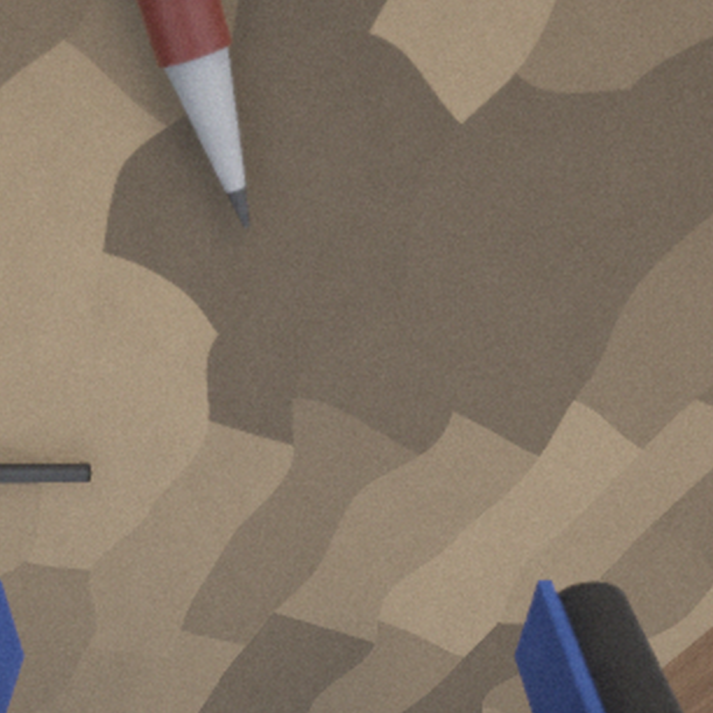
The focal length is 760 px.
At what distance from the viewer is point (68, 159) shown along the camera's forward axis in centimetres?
13.1

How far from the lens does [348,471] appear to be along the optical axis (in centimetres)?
17.0

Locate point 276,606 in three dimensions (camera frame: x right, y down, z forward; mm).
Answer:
(-21, 65, 190)

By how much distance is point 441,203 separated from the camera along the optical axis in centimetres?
14.2

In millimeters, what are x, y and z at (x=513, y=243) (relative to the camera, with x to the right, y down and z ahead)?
(28, -20, 147)

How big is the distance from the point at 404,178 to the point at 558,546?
0.328 feet

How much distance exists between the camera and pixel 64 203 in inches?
5.28

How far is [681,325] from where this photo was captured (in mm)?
159

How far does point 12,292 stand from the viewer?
14.1 centimetres

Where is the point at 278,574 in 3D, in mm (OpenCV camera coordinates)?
(-20, 55, 184)

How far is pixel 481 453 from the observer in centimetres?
17.1

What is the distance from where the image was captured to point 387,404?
162 millimetres

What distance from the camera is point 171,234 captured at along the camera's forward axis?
139 mm
